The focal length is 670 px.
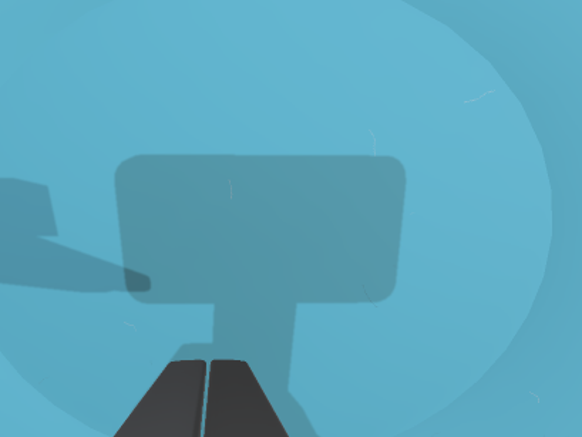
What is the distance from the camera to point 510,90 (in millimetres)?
121

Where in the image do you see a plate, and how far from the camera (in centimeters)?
[246,167], 12.7 centimeters

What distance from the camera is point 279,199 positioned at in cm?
13.1

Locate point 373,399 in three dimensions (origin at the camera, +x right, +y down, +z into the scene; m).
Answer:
(0.020, 0.043, 0.161)

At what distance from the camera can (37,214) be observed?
12.9 centimetres

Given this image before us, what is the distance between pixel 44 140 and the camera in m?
0.121

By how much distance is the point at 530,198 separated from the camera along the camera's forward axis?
0.134m

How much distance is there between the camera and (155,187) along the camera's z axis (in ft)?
0.419

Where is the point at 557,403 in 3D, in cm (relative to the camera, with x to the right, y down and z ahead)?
(6.2, 4.3, 15.6)

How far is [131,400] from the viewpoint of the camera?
0.157m

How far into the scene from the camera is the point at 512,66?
4.64 inches
